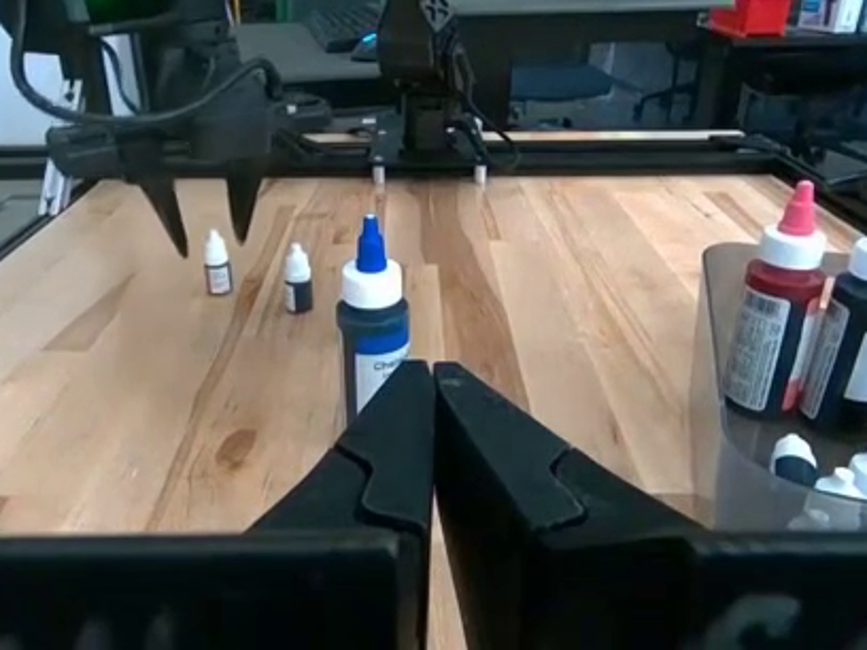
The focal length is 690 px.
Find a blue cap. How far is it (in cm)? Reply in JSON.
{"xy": [370, 260], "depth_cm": 31.0}
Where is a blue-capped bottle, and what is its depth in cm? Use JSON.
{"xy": [370, 309], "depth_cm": 31.0}
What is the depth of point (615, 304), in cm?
47.8
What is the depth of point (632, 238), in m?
0.581
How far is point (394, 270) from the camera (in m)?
0.316
